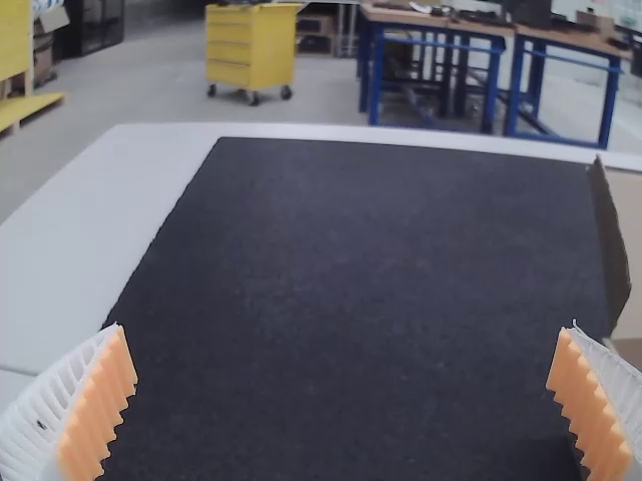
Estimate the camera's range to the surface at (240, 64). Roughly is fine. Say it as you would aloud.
four thousand three hundred ninety-eight millimetres
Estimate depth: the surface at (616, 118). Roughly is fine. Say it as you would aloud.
five thousand four hundred fourteen millimetres
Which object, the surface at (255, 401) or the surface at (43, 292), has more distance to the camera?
the surface at (43, 292)
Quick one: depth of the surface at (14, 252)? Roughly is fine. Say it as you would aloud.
five hundred fifty-one millimetres
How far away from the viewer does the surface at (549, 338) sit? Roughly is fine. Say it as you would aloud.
four hundred sixty-six millimetres
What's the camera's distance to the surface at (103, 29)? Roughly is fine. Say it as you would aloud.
seven thousand thirty-five millimetres
